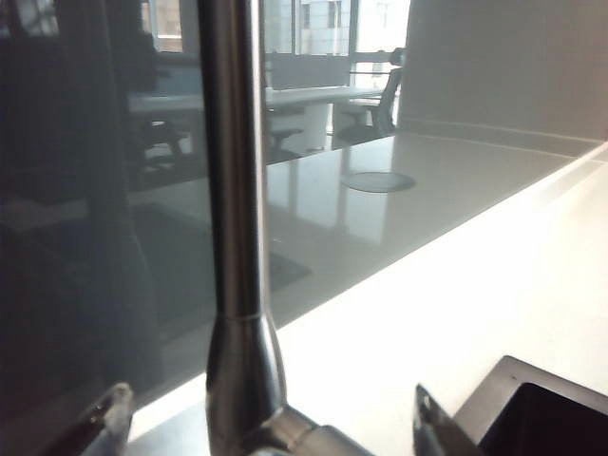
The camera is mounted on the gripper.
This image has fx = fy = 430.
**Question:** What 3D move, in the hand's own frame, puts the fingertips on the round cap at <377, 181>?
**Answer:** 6.8 cm right, 7.8 cm down, 31.1 cm forward

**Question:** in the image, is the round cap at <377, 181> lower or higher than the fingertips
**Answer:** higher

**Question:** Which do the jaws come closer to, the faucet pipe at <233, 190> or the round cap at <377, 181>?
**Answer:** the faucet pipe

